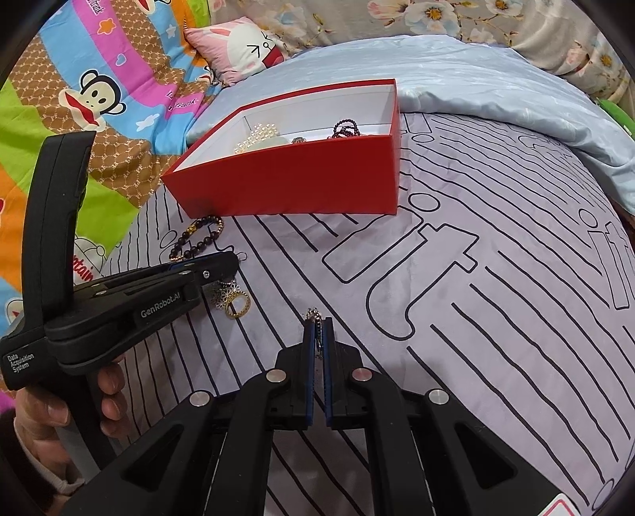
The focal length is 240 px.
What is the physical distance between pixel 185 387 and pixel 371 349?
0.131 m

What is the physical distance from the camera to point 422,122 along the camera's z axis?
0.847ft

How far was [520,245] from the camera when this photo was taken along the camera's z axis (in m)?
0.132

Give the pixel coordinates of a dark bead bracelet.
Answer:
[197,240]

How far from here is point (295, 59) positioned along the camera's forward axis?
2.346 feet

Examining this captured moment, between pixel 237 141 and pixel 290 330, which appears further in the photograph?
pixel 237 141

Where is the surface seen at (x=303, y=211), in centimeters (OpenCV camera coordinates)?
(-1.3, -4.7, 20.4)

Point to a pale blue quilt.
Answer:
(476, 79)

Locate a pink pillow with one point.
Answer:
[246, 48]

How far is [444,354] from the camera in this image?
0.115 metres

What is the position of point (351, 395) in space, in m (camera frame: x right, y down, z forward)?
(0.011, 0.042, 0.073)

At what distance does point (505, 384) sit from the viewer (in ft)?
0.302

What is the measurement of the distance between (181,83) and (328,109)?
630mm

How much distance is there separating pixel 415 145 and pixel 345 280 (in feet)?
0.591

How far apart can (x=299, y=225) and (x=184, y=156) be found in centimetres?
17.3

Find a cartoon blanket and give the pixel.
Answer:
(99, 99)

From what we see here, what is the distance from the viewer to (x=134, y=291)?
0.086 metres

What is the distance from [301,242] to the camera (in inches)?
7.35

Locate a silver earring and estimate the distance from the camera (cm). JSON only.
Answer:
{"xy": [226, 294], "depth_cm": 17.8}

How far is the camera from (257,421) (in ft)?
0.190

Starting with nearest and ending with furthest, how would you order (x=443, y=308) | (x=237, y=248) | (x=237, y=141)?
1. (x=443, y=308)
2. (x=237, y=248)
3. (x=237, y=141)

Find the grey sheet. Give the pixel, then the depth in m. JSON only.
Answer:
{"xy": [457, 318], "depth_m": 0.124}

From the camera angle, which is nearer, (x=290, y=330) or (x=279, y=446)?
(x=279, y=446)
